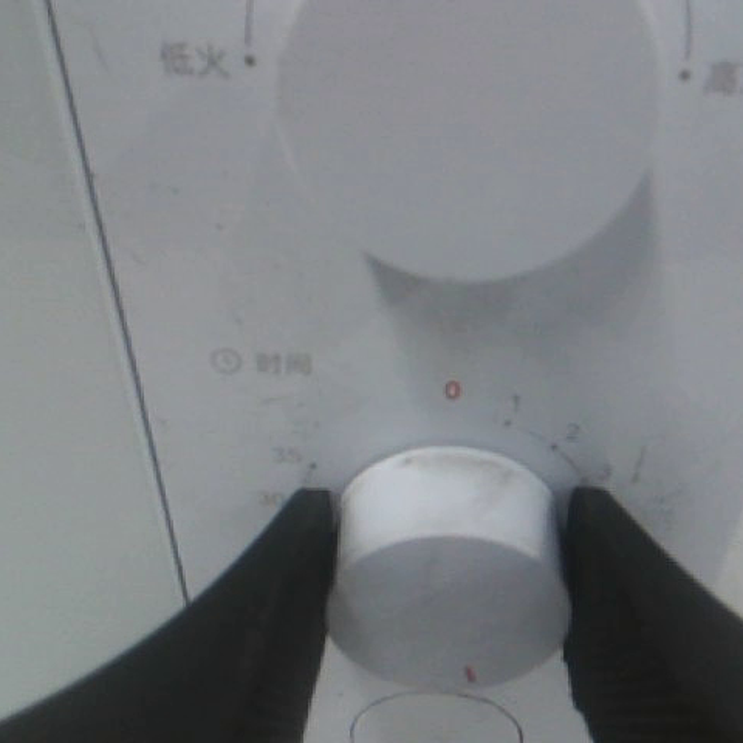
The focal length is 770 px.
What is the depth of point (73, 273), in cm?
10.4
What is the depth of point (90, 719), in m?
0.06
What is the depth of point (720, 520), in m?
0.12
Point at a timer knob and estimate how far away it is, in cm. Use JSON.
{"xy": [445, 576], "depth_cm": 10.9}
